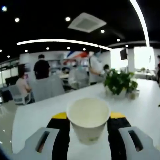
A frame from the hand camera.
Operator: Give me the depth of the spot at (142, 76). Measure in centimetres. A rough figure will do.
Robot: 220 cm or so.
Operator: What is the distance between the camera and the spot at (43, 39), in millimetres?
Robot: It's about 2471 mm away.
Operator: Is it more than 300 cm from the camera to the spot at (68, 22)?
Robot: Nope.
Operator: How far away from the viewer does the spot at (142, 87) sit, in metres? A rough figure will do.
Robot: I'd say 0.80 m.
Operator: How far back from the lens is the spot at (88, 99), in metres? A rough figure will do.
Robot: The spot at (88, 99) sits about 0.12 m away.
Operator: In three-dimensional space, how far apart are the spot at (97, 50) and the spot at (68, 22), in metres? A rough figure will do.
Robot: Estimated: 1.45 m.
